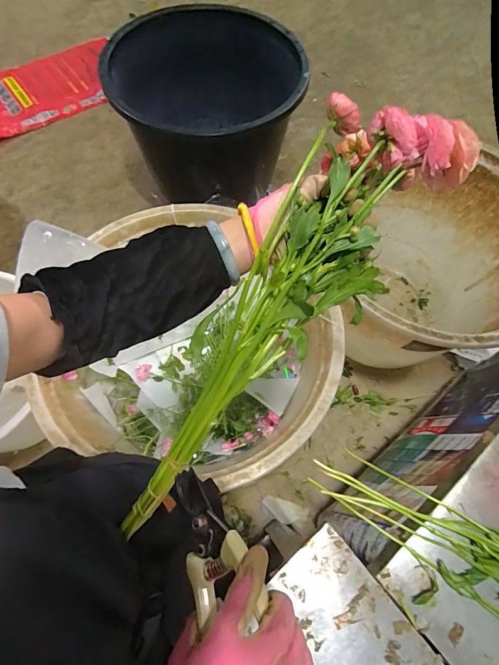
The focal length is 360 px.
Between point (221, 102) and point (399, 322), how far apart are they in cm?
134.0

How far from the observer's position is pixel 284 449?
752 mm

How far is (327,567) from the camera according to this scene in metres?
0.49

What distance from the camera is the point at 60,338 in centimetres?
30.6

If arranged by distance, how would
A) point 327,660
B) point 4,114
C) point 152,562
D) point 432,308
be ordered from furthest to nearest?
point 4,114 > point 432,308 > point 327,660 > point 152,562

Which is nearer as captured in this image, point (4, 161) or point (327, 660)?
point (327, 660)

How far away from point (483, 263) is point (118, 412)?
137.1 cm

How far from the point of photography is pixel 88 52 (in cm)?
210.7

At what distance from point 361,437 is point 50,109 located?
2.28m

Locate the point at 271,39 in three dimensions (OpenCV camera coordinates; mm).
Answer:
(84, -1132, 1400)

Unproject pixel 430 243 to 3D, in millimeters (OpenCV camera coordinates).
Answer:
(734, -361, 1474)

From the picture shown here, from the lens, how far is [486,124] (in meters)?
2.11

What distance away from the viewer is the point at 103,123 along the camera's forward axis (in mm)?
1962

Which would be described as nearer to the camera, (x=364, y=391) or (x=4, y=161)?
(x=364, y=391)

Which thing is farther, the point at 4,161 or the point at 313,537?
the point at 4,161

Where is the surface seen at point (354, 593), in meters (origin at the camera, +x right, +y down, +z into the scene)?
(0.141, 0.350, 0.487)

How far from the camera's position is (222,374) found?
1.134 ft

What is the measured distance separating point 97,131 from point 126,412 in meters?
1.65

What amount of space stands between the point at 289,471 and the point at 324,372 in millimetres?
563

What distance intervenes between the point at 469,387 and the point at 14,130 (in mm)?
2432

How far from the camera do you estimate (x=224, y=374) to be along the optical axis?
345 millimetres

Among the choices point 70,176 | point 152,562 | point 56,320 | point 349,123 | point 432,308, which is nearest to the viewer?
point 56,320

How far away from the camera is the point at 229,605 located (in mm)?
258
